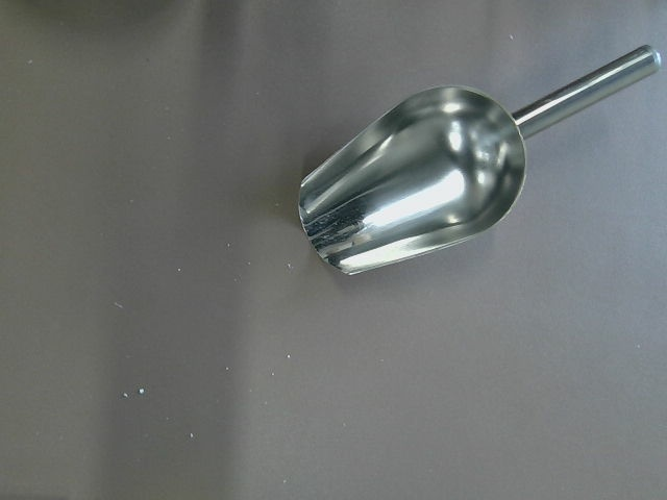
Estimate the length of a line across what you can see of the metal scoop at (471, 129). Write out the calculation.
Actual size ≈ 8.2 cm
Edge pixels: (444, 87), (516, 196)
Size in pixels = sqrt((516 - 444)^2 + (196 - 87)^2) = 131 px
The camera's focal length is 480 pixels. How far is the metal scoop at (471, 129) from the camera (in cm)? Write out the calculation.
Distance from the camera = focal length * actual size / size in pixels = 480 * 8.2 / 131 = 30.0 cm
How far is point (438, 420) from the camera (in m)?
0.341
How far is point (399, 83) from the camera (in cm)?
33.9
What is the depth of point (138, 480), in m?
0.330
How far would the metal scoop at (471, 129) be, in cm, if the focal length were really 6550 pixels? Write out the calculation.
Distance from the camera = focal length * actual size / size in pixels = 6550 * 8.2 / 131 = 410.0 cm
